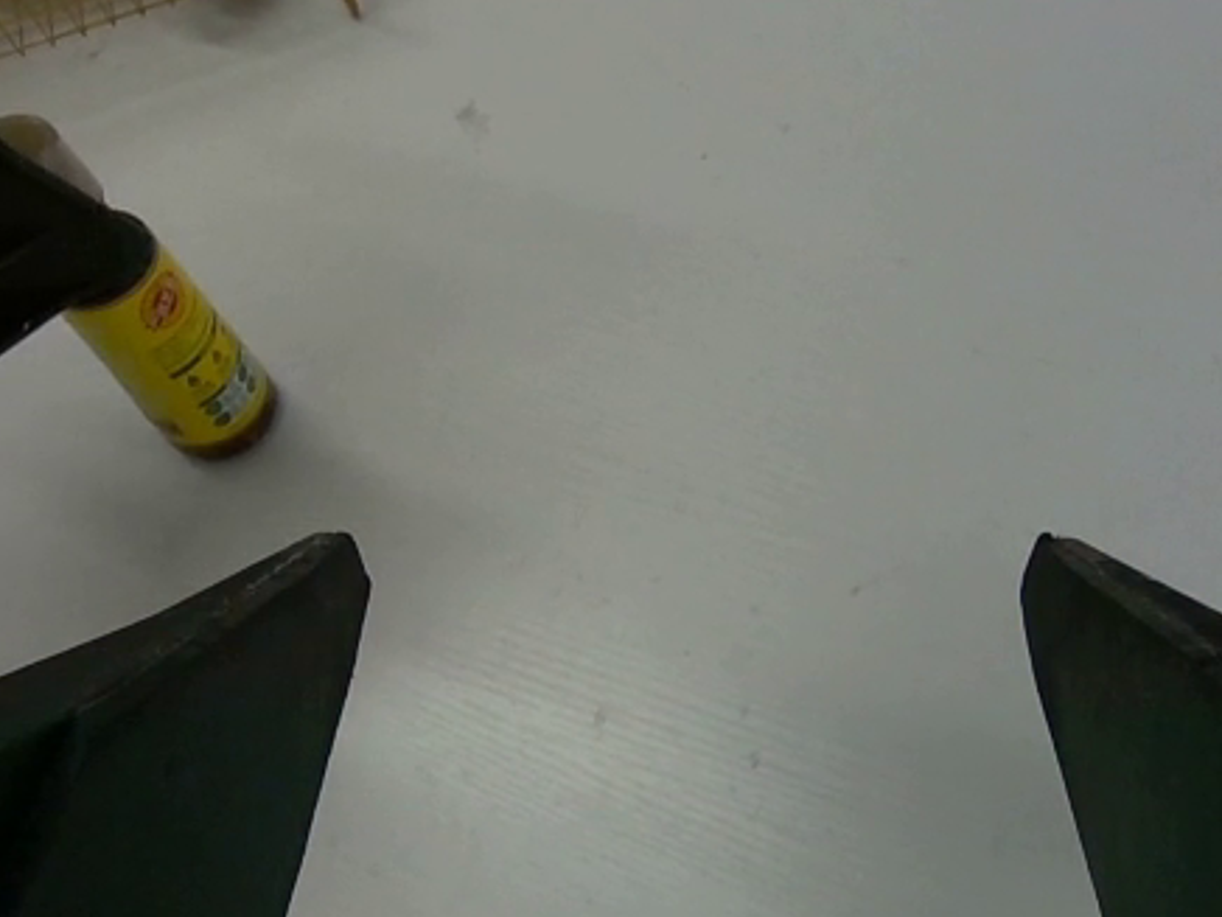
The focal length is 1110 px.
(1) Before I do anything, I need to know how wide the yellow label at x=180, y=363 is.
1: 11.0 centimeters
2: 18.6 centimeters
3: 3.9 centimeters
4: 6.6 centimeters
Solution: 3
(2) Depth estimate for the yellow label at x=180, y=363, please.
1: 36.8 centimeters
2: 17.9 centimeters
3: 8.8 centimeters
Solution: 1
